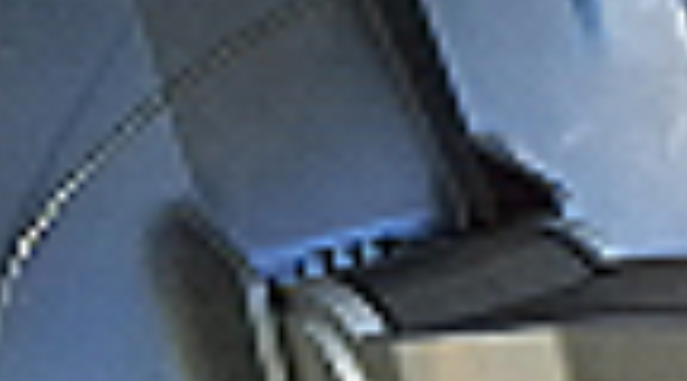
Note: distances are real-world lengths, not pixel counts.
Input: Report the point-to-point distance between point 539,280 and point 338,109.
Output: Measured point to point, point 539,280 and point 338,109 are 17.0 centimeters apart.
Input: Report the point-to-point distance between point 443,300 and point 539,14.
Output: Measured point to point, point 443,300 and point 539,14 are 26.7 centimeters apart.
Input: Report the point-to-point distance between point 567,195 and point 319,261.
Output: Measured point to point, point 567,195 and point 319,261 are 15.6 centimeters apart.
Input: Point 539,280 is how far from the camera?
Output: Along the camera's viewing axis, point 539,280 is 44.9 centimeters out.
